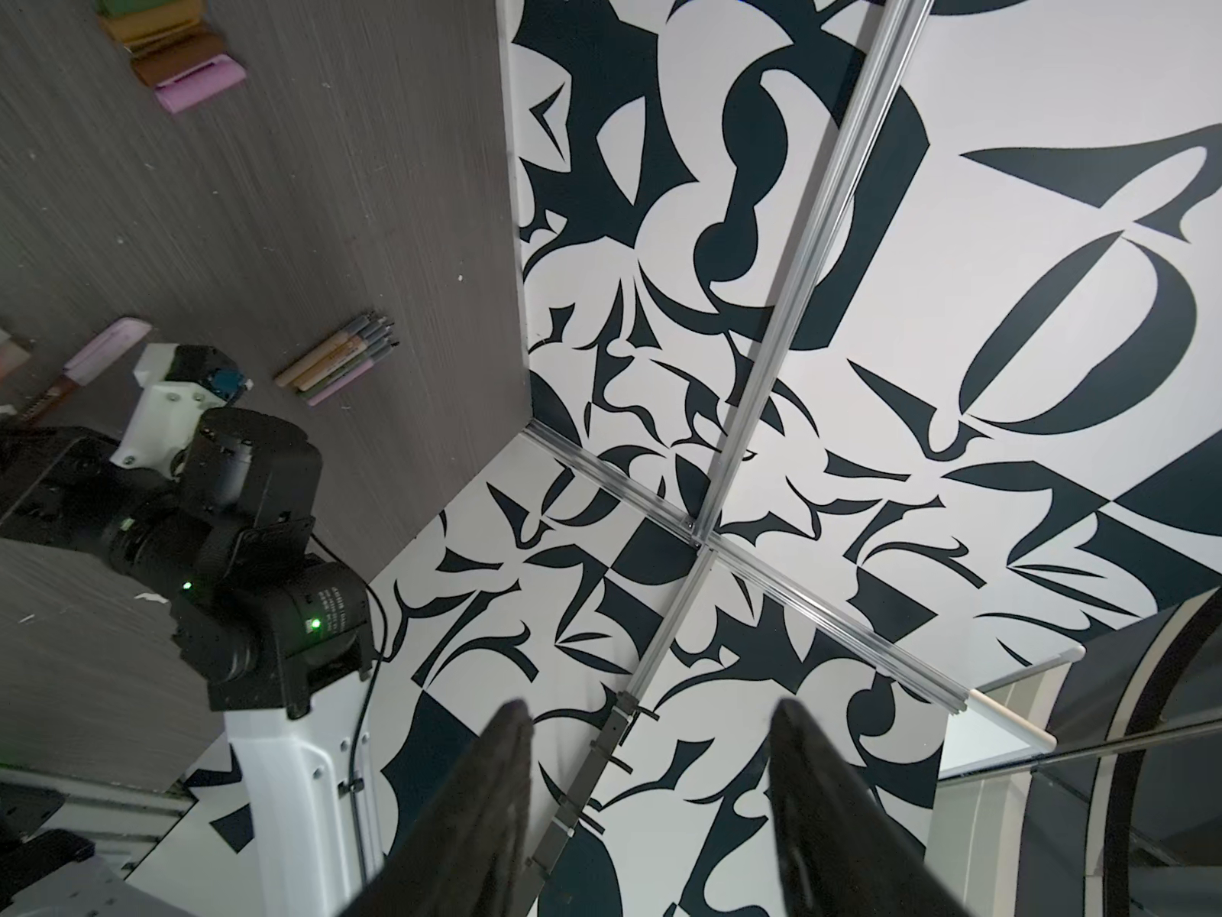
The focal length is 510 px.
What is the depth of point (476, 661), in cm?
84.5
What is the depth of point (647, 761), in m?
0.794
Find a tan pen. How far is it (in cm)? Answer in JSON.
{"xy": [370, 332], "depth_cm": 58.8}
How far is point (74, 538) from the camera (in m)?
0.320
